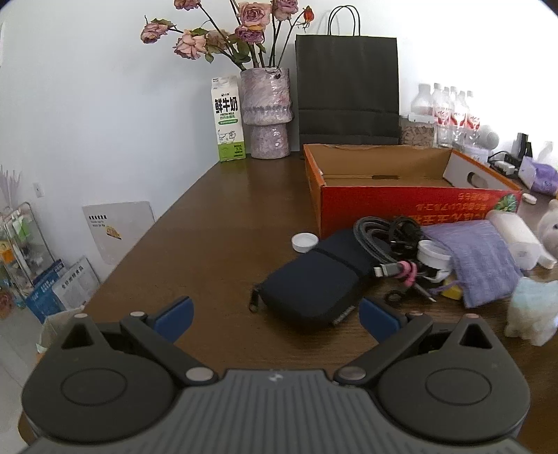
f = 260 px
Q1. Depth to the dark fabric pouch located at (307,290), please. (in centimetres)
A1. 21.0 centimetres

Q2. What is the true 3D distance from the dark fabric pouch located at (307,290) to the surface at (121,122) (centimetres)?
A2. 91.5 centimetres

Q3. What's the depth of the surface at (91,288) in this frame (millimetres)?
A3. 1152 millimetres

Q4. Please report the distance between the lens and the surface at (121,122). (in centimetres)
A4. 75.6 centimetres

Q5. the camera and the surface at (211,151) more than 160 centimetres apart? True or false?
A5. false

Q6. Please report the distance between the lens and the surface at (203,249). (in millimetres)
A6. 324 millimetres

